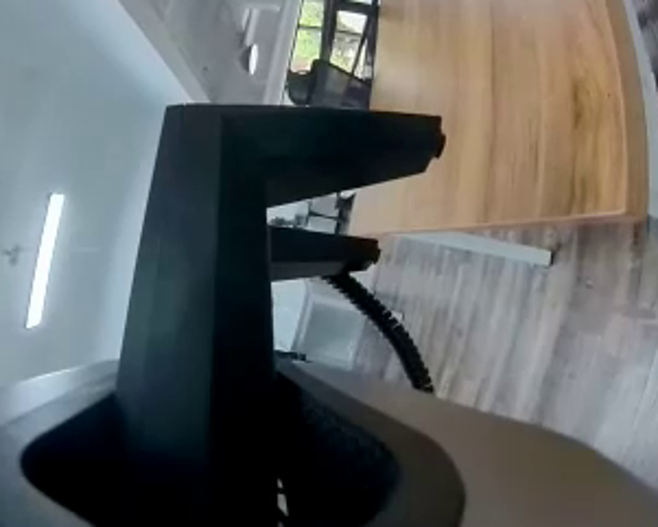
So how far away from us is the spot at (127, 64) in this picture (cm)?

Approx. 211.0 cm.

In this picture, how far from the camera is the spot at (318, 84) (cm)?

Approx. 184.0 cm.

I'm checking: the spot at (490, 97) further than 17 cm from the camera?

Yes.

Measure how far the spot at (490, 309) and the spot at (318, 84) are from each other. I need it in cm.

Approx. 152.8 cm.

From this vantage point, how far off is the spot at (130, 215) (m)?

Approx. 3.444 m.

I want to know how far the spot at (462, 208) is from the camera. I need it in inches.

Approx. 16.8 in.

